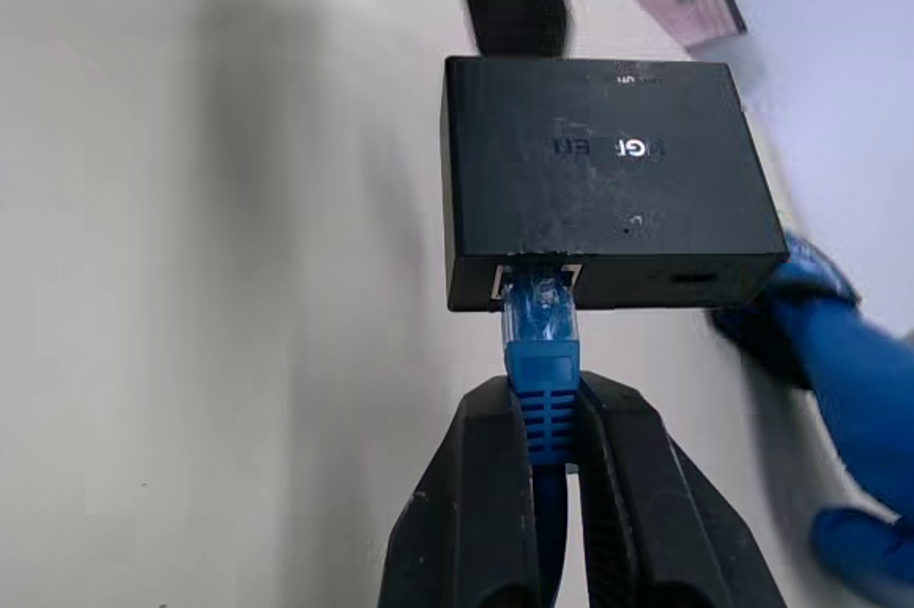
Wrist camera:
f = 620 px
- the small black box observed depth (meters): 0.10
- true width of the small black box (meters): 0.05
